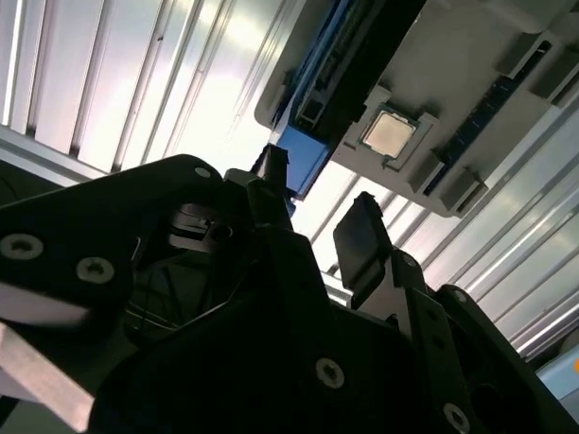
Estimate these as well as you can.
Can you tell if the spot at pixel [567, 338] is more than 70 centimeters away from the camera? no
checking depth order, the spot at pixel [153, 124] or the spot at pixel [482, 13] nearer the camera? the spot at pixel [482, 13]
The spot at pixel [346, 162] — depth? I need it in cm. 32.6 centimeters
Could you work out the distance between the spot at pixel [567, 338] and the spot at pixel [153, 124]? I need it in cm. 49.4 centimeters
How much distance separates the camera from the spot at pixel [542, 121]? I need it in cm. 30.5 centimeters
